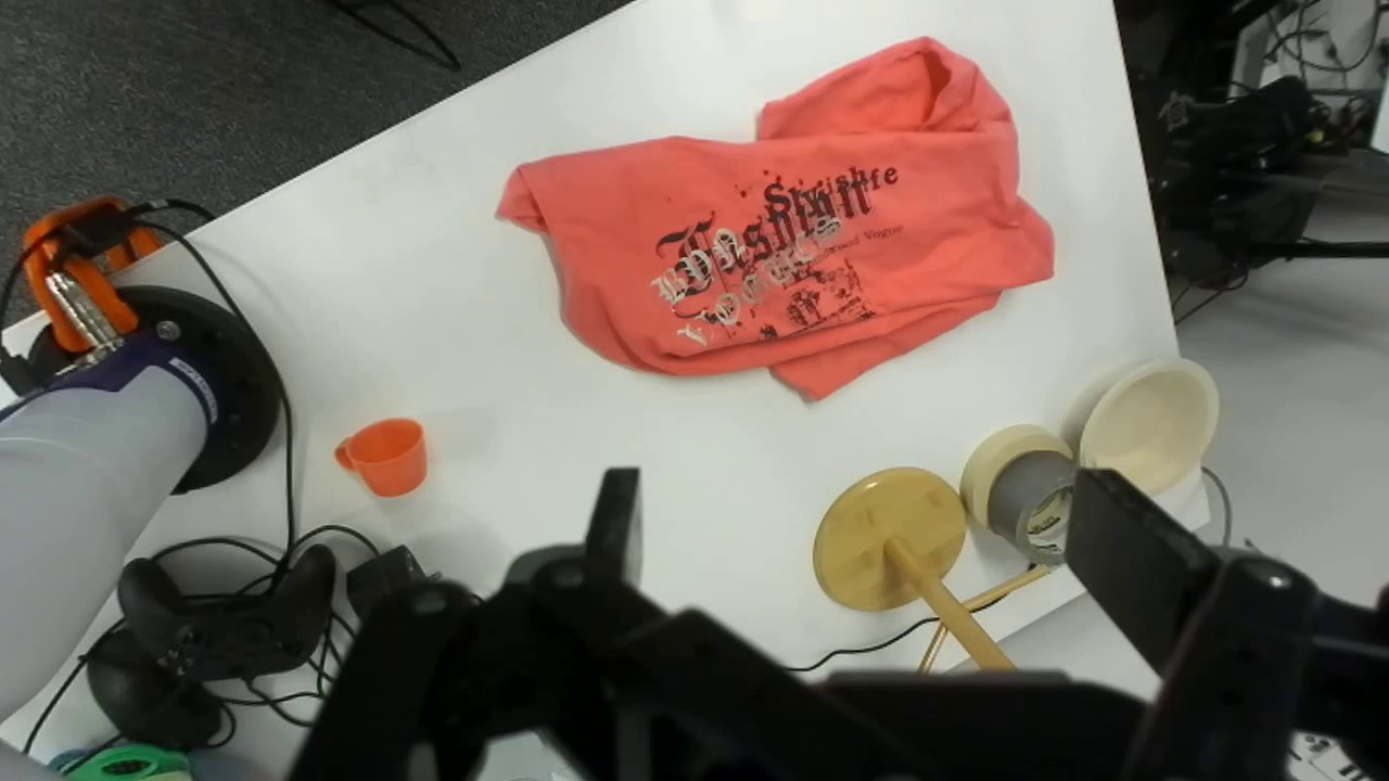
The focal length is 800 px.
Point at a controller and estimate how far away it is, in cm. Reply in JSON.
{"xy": [233, 629], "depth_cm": 63.9}
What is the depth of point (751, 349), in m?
0.686
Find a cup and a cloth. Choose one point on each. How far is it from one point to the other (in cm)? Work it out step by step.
Cup: at (393, 461), depth ≈ 60.3 cm
Cloth: at (781, 255), depth ≈ 65.6 cm
Difference in the image plane ≈ 34.2 cm
Depth difference = 65.6 − 60.3 = 5.3 cm
Distance = √(difference in the image plane² + depth difference²) = √(34.2² + 5.3²) = 34.6 cm
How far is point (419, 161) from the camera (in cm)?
58.7
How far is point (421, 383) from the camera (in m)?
0.647
